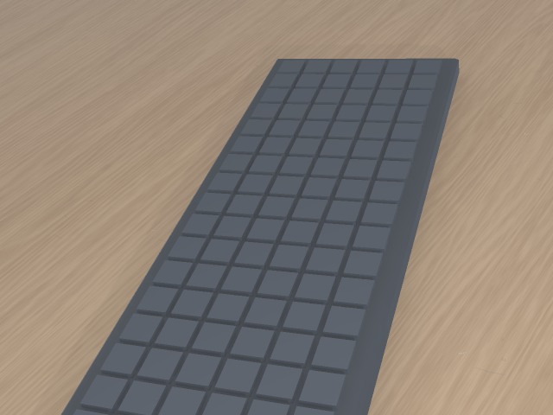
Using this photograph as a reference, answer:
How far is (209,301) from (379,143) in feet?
0.479

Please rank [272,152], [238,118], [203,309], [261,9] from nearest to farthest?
[203,309]
[272,152]
[238,118]
[261,9]

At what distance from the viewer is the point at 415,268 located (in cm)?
39.6

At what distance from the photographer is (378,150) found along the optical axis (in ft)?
1.483

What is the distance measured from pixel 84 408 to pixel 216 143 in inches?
8.80

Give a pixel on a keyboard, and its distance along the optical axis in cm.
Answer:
(285,252), 39.7 cm

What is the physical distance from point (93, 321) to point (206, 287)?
2.62 inches

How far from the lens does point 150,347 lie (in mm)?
365

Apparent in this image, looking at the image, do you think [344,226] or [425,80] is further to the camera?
[425,80]

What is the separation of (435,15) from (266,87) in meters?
0.163

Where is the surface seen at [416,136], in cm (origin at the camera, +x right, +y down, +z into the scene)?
(8.1, -4.1, 45.6)

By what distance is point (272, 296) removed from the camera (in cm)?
37.6

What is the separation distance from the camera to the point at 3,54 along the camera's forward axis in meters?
0.692

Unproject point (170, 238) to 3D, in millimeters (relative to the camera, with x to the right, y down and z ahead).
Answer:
(-57, 17, 426)

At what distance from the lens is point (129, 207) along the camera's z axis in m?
0.480

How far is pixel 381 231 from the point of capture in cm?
39.7

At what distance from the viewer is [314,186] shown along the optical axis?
0.435 metres

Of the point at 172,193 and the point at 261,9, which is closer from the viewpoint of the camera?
the point at 172,193
